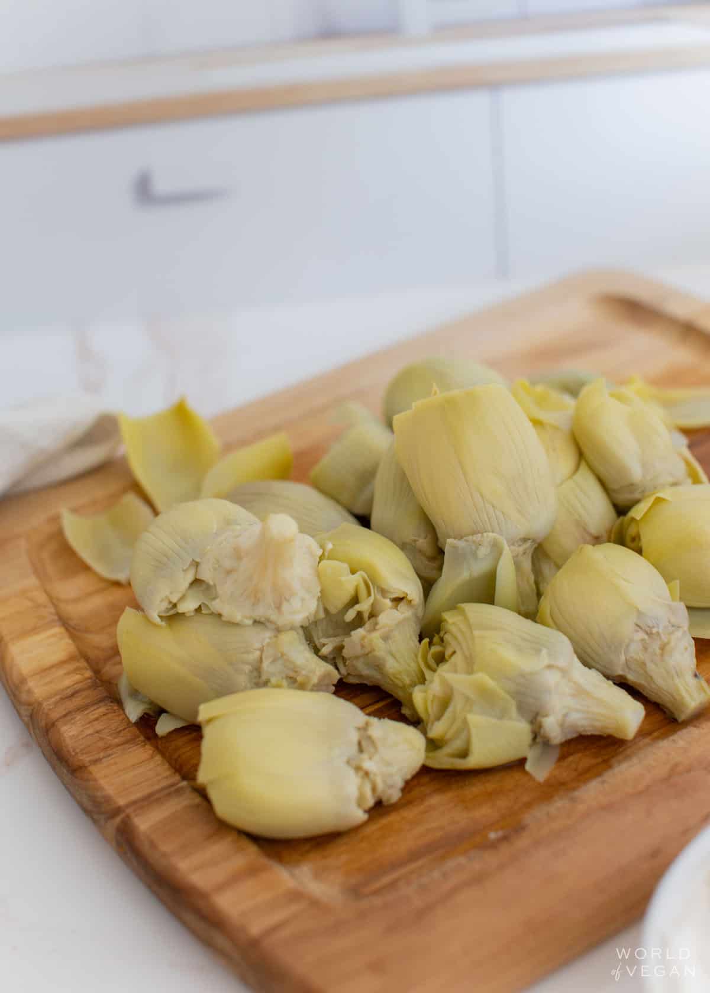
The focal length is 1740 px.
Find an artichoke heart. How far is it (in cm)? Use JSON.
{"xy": [479, 471], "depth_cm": 45.4}
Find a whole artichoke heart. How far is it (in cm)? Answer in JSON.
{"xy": [509, 691], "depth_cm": 43.0}
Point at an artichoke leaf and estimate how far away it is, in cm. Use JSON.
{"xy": [169, 453], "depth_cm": 53.7}
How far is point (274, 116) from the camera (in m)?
0.755
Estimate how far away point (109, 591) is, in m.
0.504
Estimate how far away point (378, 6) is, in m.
0.793
